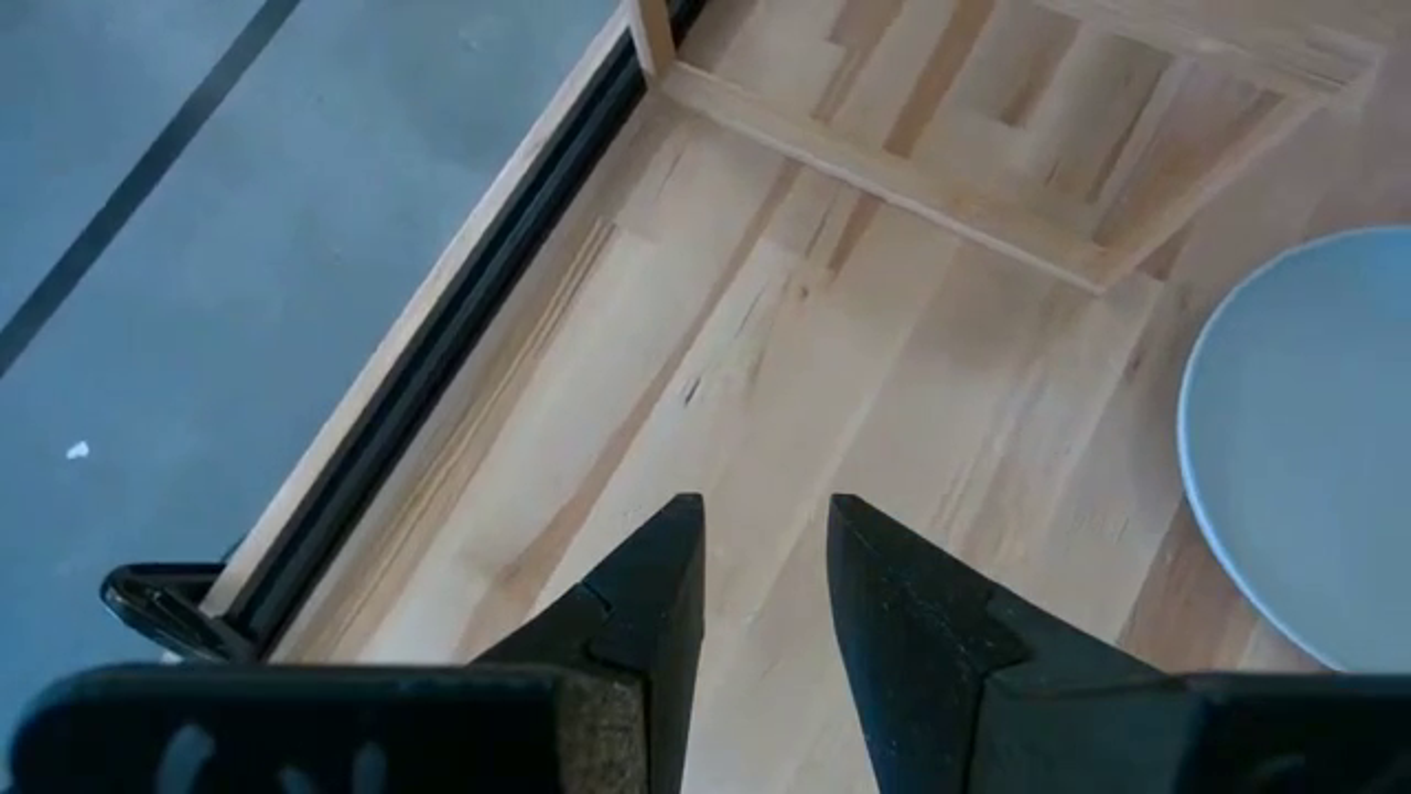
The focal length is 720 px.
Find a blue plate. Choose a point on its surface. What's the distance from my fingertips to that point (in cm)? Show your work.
Where the fingertips would meet: at (776, 528), depth ~ 11.0 cm
Blue plate: at (1295, 387), depth ~ 30.9 cm
Ahead = object depth - fingertip depth = 30.9 - 11.0 = 19.9 cm
Right of the fingertips ~ 24.6 cm
Down from the fingertips ~ -2.6 cm
Straight-line distance = sqrt(ahead**2 + right**2 + down**2) = sqrt(19.9**2 + 24.6**2 + (-2.6)**2) = 31.7 cm
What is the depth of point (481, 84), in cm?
141.9
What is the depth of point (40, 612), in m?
1.234
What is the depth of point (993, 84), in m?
0.367
